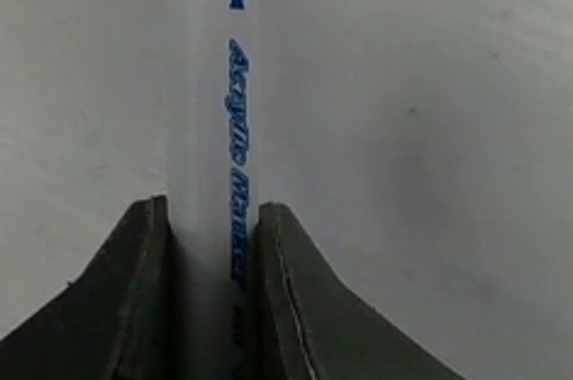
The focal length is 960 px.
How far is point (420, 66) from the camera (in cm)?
20.2
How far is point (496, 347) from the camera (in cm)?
19.7
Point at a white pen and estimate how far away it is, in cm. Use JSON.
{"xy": [210, 171], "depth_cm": 13.2}
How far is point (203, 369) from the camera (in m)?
0.123
